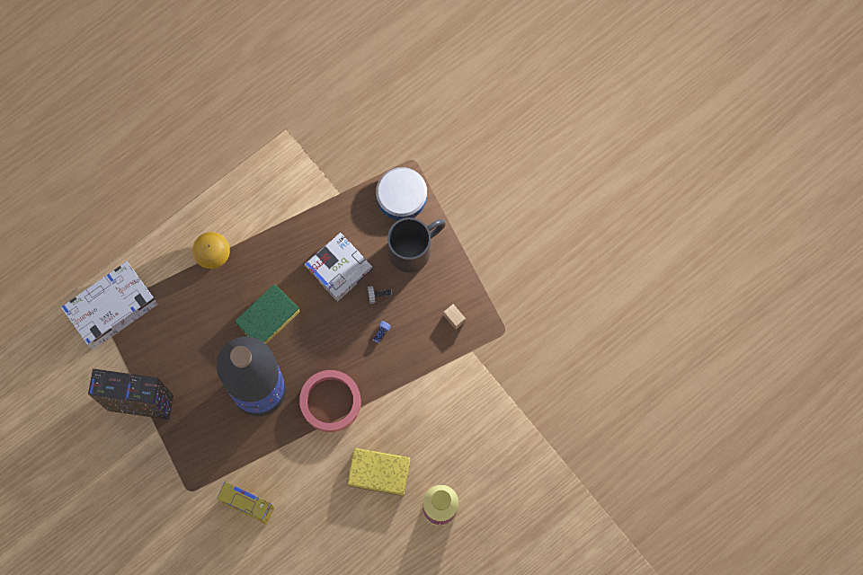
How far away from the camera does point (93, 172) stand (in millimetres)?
3500

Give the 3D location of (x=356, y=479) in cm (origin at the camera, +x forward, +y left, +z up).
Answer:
(272.7, 12.1, -30.8)

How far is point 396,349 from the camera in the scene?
279.9 centimetres

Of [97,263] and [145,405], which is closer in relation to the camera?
[145,405]

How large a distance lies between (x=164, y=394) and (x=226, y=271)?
251 mm

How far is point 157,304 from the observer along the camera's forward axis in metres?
2.809

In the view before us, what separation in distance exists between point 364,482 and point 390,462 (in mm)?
53

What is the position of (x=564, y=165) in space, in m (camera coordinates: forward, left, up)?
(3.515, -0.275, 0.252)

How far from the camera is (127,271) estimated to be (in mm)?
2769

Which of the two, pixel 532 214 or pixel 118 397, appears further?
pixel 532 214

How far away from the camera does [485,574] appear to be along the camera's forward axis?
272.1cm

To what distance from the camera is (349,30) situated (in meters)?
3.575

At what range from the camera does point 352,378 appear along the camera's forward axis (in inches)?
109.75

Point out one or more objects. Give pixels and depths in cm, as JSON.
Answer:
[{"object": "sponge", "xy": [378, 472], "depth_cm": 273.0}, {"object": "box", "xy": [245, 502], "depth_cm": 265.6}]

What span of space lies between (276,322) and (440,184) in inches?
32.30

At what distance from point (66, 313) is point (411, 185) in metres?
0.602

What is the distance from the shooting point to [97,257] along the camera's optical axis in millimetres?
3460

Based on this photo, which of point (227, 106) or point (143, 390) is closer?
point (143, 390)
